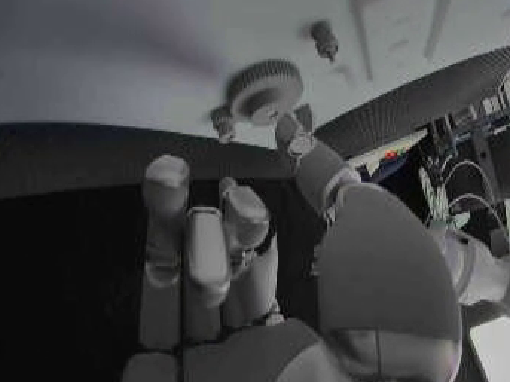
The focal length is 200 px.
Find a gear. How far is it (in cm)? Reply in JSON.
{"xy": [265, 90], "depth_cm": 12.9}
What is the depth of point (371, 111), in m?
0.293
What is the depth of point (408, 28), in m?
0.108
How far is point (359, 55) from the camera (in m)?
0.141
